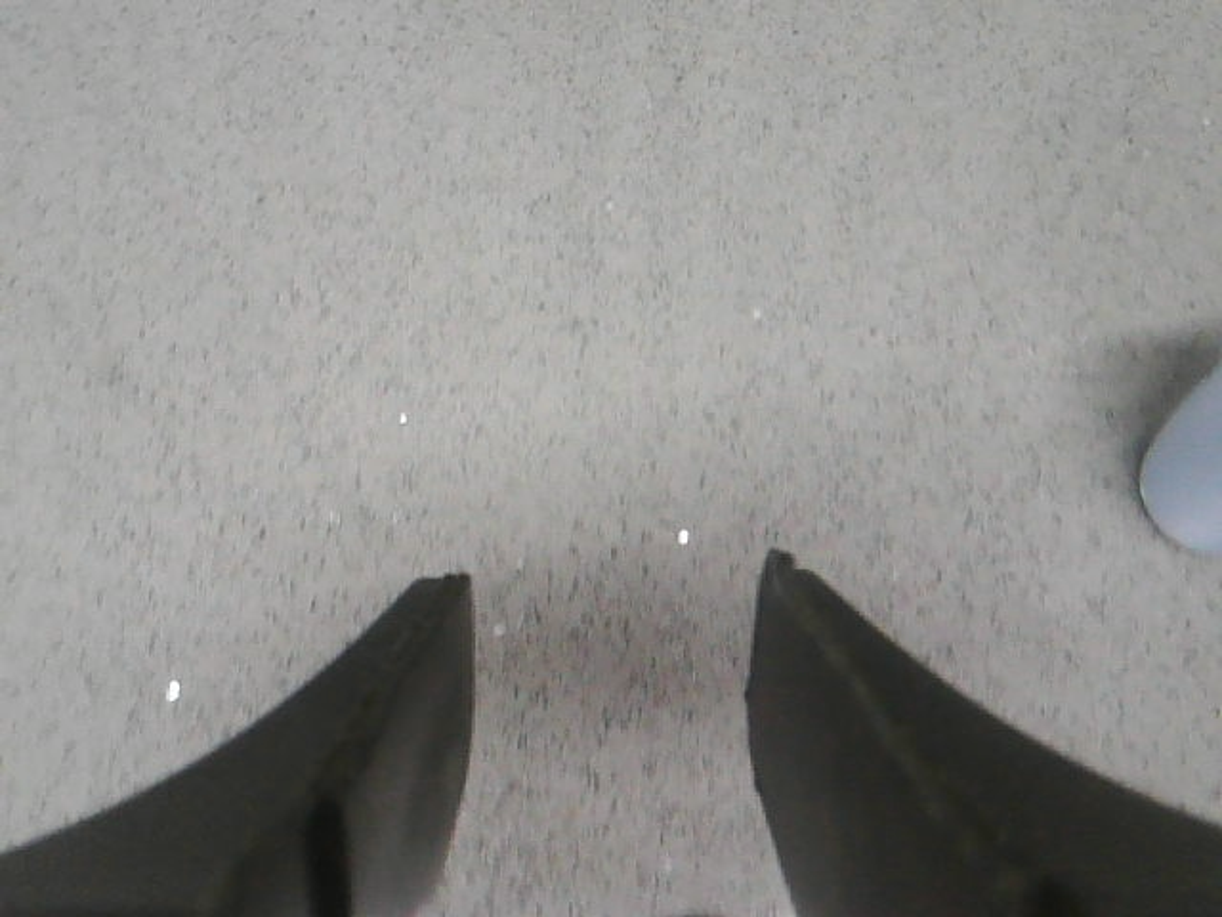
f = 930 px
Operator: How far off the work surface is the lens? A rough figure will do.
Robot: about 358 mm
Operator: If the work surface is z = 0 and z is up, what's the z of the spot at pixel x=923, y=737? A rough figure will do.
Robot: about 275 mm
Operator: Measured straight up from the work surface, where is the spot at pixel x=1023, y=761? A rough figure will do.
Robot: about 278 mm
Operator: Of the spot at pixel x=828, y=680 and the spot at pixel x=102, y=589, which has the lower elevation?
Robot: the spot at pixel x=102, y=589
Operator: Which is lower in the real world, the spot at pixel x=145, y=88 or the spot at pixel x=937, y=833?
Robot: the spot at pixel x=145, y=88
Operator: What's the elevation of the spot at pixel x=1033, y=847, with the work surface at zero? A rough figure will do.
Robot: about 288 mm
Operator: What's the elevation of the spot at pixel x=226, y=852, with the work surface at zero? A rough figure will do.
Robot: about 289 mm
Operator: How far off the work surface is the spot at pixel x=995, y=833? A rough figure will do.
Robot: about 287 mm
